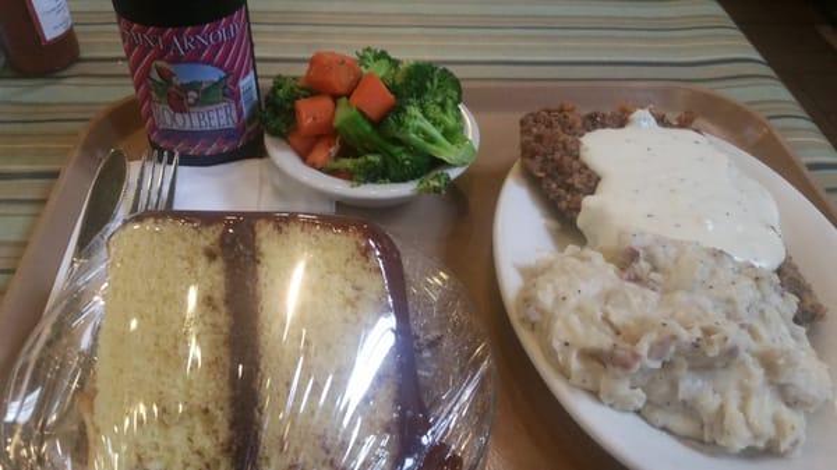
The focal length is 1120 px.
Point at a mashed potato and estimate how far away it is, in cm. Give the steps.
Pixel: (681, 340)
Endpoints: (525, 276), (826, 399)
Apparent span = sqrt((826 - 525)**2 + (399 - 276)**2) = 325 px
True span ~ 12.2 cm
Distance = focal length * true span / apparent span = 1120 * 12.2 / 325 = 42.0 cm
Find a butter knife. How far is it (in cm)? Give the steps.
Pixel: (102, 200)
Endpoints: (76, 262), (122, 151)
Apparent span = sqrt((122 - 76)**2 + (262 - 151)**2) = 120 px
True span ~ 5.4 cm
Distance = focal length * true span / apparent span = 1120 * 5.4 / 120 = 50.4 cm
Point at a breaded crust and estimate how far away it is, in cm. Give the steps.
Pixel: (582, 182)
Endpoints: (521, 120), (825, 307)
Apparent span = sqrt((825 - 521)**2 + (307 - 120)**2) = 357 px
True span ~ 16.1 cm
Distance = focal length * true span / apparent span = 1120 * 16.1 / 357 = 50.5 cm
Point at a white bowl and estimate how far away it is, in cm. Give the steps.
Pixel: (355, 188)
Endpoints: (282, 172), (466, 166)
Apparent span = sqrt((466 - 282)**2 + (172 - 166)**2) = 184 px
True span ~ 8.2 cm
Distance = focal length * true span / apparent span = 1120 * 8.2 / 184 = 49.9 cm
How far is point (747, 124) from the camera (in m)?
0.588
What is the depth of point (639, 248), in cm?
44.8
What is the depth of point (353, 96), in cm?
51.3
